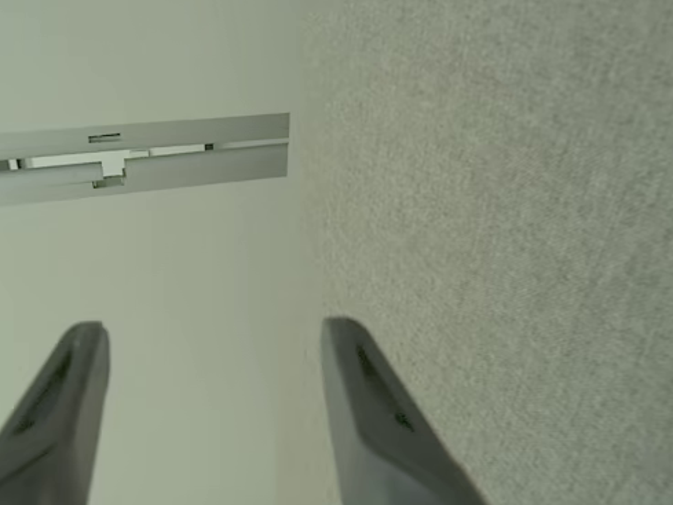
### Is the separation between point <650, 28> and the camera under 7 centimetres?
No

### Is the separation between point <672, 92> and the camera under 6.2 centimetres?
No

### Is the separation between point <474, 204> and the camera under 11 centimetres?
No

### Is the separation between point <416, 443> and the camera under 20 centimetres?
Yes

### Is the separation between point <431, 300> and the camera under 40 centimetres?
Yes

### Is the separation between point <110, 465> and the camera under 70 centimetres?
No

